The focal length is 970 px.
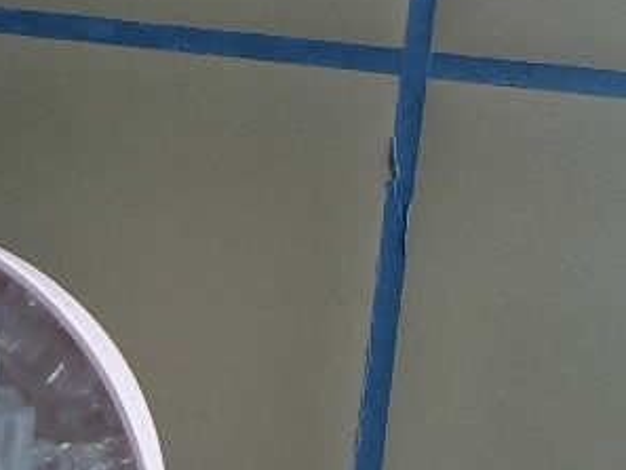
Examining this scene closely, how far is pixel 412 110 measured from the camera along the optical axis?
0.36 meters

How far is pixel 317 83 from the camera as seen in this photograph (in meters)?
0.37

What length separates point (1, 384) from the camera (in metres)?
0.33

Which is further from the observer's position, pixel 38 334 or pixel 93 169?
pixel 93 169

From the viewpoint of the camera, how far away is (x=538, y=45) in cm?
35.8

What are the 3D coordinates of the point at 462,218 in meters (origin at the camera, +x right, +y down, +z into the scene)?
(0.056, -0.006, 0.364)

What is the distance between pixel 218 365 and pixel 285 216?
0.201 feet

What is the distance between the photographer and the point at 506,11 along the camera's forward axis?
0.36 m

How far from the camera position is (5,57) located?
380 millimetres

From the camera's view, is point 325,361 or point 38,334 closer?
point 38,334

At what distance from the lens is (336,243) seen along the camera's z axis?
36.9cm

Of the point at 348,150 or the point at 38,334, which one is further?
the point at 348,150

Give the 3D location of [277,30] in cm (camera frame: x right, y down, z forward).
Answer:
(-1.4, -7.8, 36.8)

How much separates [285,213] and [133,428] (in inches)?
4.57

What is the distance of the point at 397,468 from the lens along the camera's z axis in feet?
1.21

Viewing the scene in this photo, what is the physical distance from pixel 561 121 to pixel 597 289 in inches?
2.51

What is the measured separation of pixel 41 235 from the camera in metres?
0.38

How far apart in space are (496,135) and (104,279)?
0.16 metres

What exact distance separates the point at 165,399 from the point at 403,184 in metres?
0.12

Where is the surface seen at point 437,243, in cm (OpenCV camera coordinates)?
(4.7, 0.3, 36.5)

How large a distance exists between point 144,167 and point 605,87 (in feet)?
0.58
